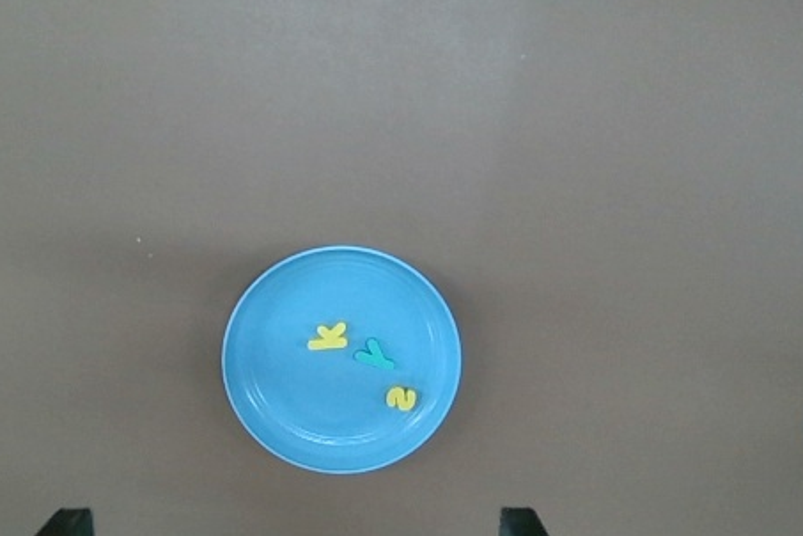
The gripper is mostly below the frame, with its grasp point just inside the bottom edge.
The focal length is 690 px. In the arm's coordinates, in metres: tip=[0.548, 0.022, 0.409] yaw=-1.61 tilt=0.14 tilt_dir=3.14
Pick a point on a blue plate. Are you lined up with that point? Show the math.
Blue plate: at (323, 396)
Going straight down, the gripper lands at: (326, 225)
Error right in the image ≈ -0.006 m
Error up in the image ≈ -0.147 m
Image right, in the arm's axes = (cos(yaw), sin(yaw)) = (cos(-1.61), sin(-1.61)) = (-0.039, -0.999)
Image up, in the arm's axes = (-sin(yaw), cos(yaw)) = (0.999, -0.039)
Move = error right × image right + error up × image up = -0.006 × (-0.039, -0.999) + (-0.147) × (0.999, -0.039) = (-0.147, 0.012) m
Goal = tip + move = (0.548, 0.022) + (-0.147, 0.012) = (0.401, 0.034) m
Length of the move = √((-0.147)² + 0.012²) = 0.147 m
Lined up (within 0.02 m)? 0.147 ≥ 0.02, so no
